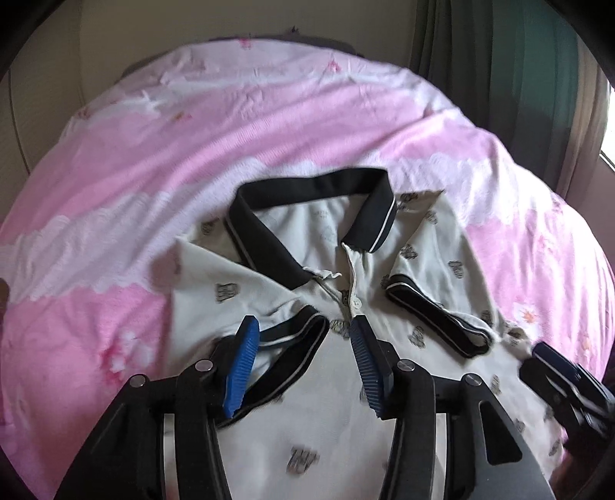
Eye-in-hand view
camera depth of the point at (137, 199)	22 centimeters
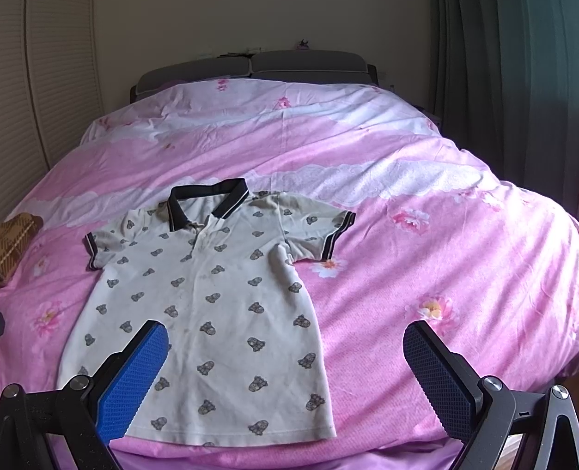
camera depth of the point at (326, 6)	172 centimeters
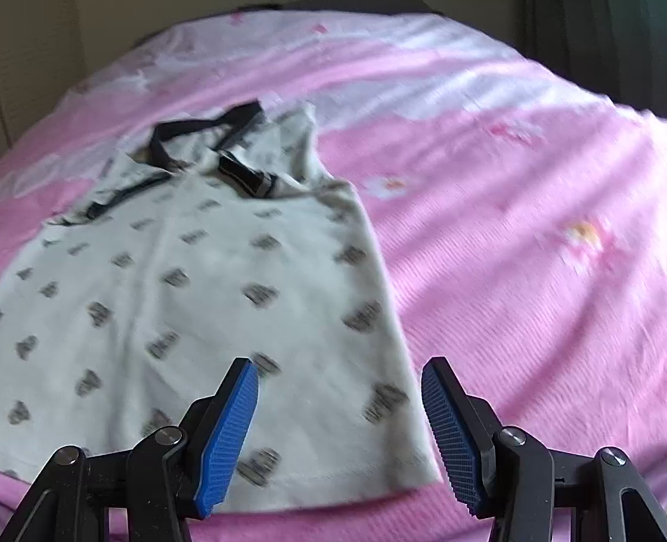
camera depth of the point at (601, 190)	27 centimeters
